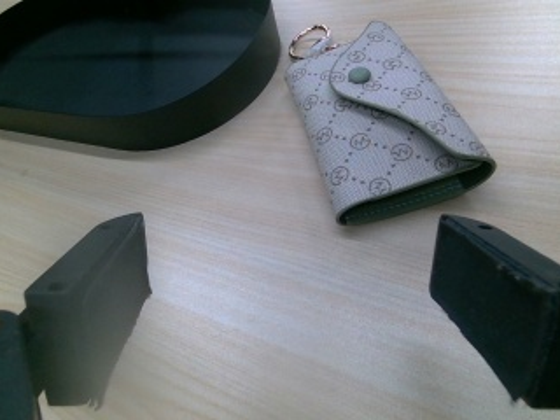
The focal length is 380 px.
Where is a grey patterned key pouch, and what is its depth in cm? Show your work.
Pixel: (403, 158)
Endpoints: (309, 138), (441, 91)
Size in pixels = √((441 - 309)² + (138 - 91)²) = 140 px
Actual size ≈ 6.1 cm
Depth = focal length · actual size / size in pixels = 380 · 6.1 / 140 = 16.6 cm
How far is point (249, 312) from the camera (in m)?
0.159
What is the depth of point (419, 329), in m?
0.138
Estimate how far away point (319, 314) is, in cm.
15.1
